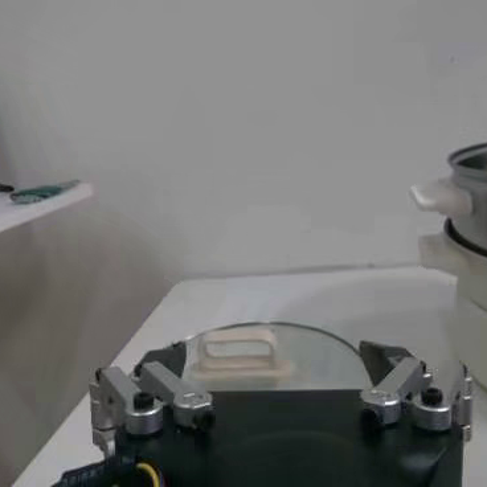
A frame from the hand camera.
In reality, the handle seen at (437, 196) is 5 cm wide.
